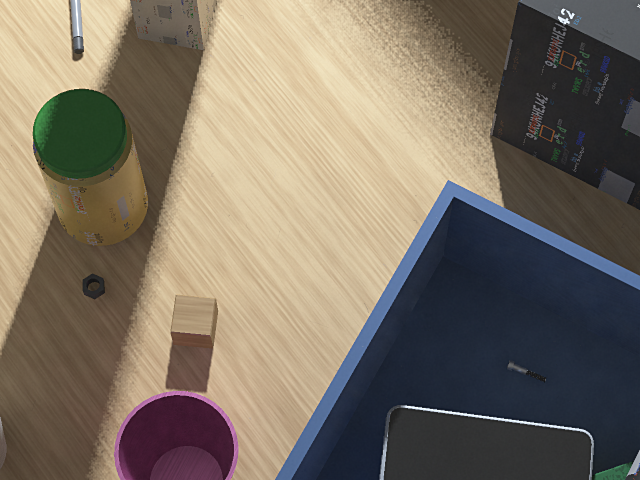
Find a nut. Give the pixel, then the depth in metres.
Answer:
[91, 280], 1.283 metres

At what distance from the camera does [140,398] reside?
1.253m

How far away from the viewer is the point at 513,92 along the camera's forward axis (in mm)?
1252

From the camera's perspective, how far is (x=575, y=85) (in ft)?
3.917

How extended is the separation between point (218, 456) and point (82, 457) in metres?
0.103

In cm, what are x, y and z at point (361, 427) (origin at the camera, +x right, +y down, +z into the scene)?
(3.1, 13.9, 124.1)

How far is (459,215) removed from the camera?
120.7cm

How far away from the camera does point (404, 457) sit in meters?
1.173

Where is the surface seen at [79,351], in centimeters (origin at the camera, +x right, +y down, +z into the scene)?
(-18.2, 8.5, 126.7)

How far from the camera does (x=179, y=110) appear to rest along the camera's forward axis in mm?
1342

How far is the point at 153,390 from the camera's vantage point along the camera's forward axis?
125.5 cm

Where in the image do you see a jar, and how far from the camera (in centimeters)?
(90, 166), 117.0 centimeters

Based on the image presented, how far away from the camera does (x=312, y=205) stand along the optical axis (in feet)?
4.301

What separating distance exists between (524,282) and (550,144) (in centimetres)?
11.6

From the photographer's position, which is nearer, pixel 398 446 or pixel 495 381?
pixel 398 446

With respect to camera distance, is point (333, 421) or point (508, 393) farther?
point (508, 393)

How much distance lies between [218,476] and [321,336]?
0.133 m

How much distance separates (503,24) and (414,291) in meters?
0.267
